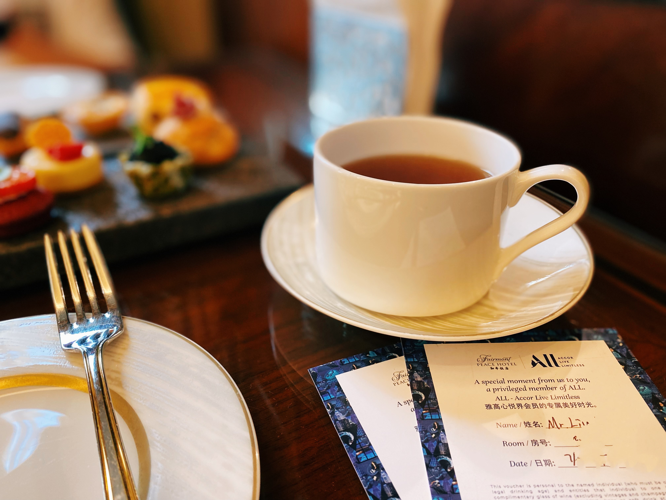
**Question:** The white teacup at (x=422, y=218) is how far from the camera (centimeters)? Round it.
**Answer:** 22 cm

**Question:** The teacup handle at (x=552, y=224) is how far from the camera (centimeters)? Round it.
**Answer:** 24 cm

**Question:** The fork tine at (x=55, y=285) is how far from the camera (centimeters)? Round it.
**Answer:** 24 cm

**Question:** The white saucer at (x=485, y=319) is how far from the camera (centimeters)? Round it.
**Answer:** 24 cm

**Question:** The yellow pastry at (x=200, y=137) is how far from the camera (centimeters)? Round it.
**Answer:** 38 cm

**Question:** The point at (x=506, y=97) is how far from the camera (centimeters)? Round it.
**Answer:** 48 cm

